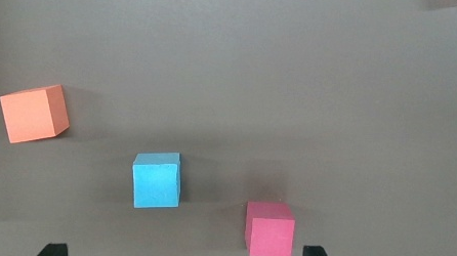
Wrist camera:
From the red block @ (268, 220) to the orange block @ (35, 113) it is 34 cm.
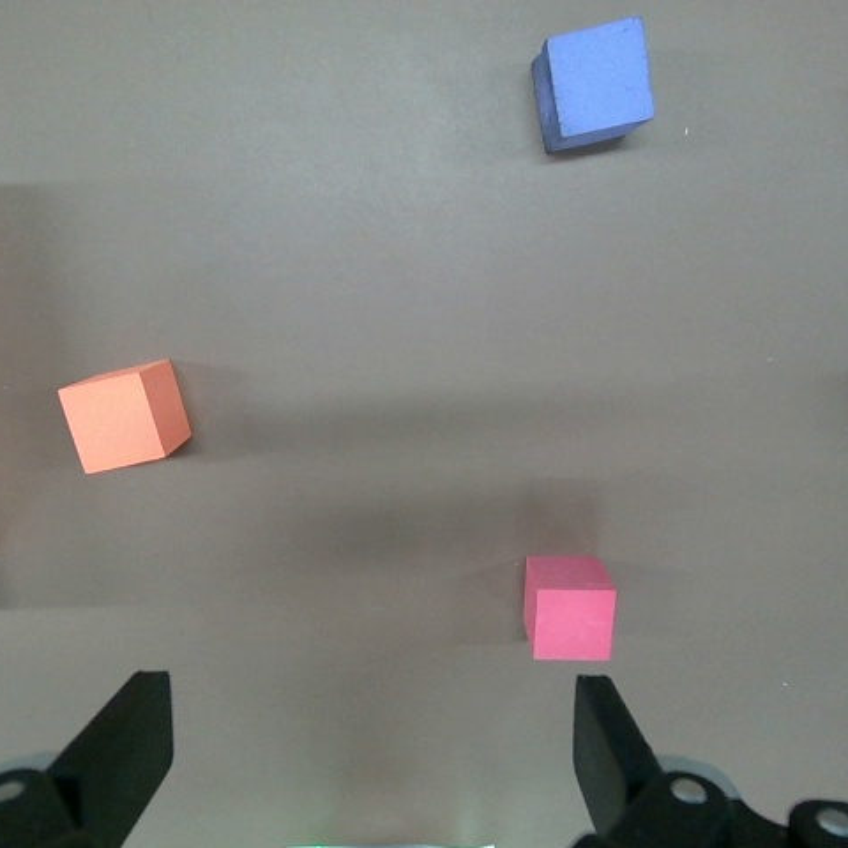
From the resting blue cube @ (592, 71) to the resting block @ (567, 590) it is 35 cm.
